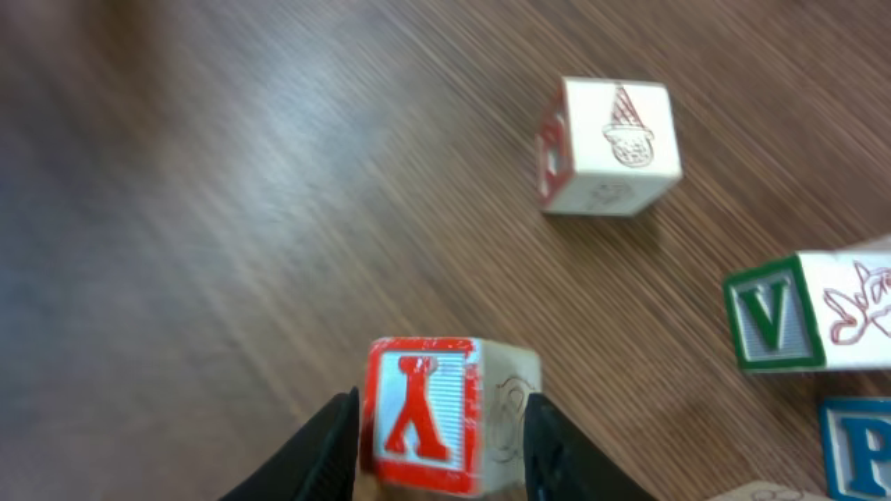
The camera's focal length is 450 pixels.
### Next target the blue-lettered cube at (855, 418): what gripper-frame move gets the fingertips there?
right by 12 cm; down by 2 cm; forward by 2 cm

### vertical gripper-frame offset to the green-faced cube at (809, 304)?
up by 1 cm

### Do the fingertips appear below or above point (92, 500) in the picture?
above

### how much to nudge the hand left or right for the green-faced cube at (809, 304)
right by 9 cm

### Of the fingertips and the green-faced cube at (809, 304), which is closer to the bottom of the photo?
the fingertips

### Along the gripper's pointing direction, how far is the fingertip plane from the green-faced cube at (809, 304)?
3 cm

